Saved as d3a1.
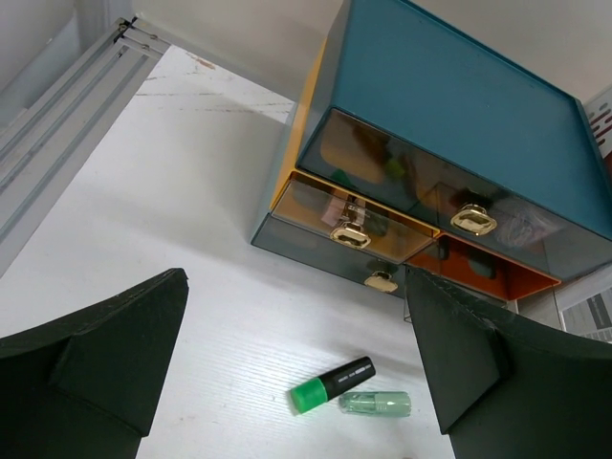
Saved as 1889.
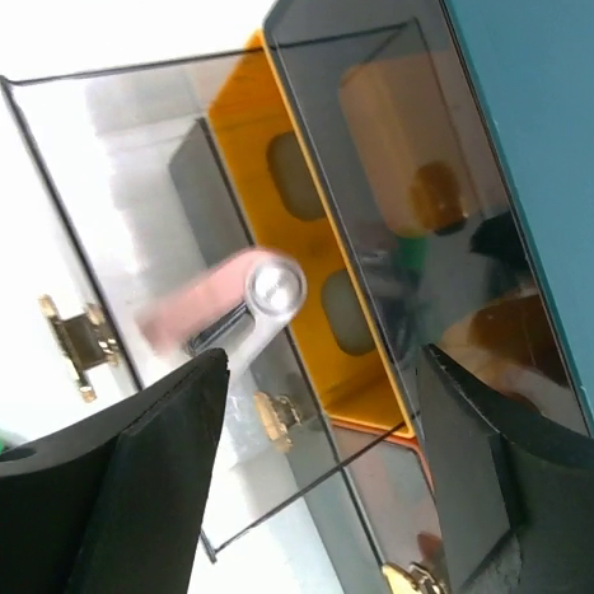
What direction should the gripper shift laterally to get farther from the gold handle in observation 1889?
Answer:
right
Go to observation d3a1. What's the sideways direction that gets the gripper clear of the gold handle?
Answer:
left
